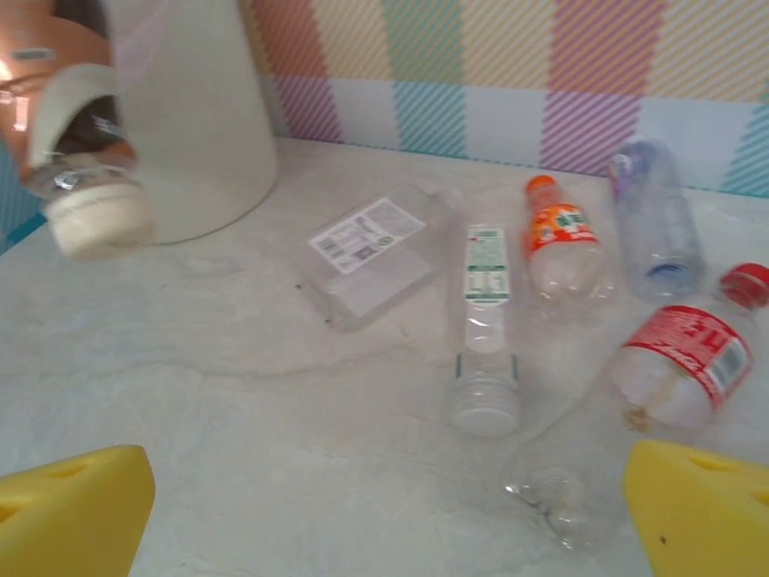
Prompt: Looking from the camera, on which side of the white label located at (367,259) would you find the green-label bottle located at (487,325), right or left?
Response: right

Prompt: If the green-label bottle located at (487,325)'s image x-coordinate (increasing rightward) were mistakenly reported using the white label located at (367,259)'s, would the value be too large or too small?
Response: too small

